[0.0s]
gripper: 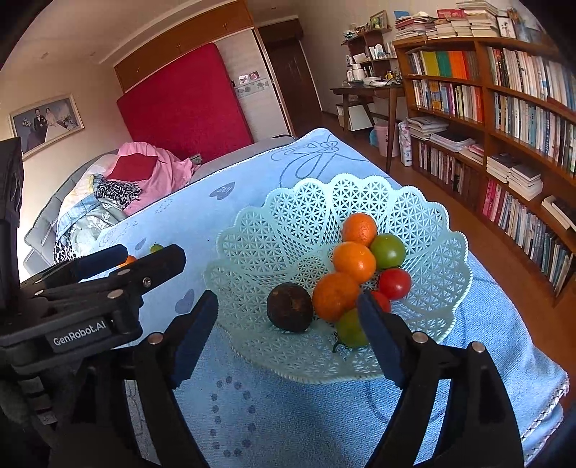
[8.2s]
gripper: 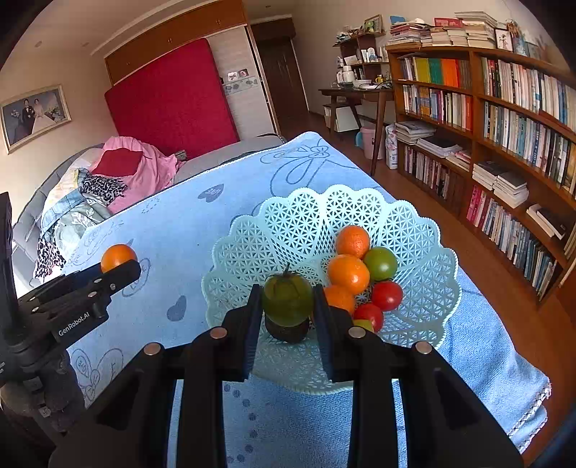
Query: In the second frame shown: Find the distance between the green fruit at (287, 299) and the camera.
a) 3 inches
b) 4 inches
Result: b)
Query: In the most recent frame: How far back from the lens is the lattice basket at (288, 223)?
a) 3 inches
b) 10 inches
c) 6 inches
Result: b)
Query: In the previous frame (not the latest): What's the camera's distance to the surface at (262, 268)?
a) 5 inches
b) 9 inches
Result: b)
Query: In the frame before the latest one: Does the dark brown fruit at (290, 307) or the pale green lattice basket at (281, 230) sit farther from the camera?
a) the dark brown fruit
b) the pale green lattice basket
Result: b)
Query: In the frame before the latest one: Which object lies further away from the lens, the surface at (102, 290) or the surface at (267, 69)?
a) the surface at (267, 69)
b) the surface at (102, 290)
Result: a)
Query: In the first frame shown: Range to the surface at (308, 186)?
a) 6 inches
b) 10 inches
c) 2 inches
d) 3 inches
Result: b)
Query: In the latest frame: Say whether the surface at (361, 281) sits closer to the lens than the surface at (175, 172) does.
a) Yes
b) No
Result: a)
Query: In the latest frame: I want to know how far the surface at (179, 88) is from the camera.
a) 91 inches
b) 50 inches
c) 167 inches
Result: a)
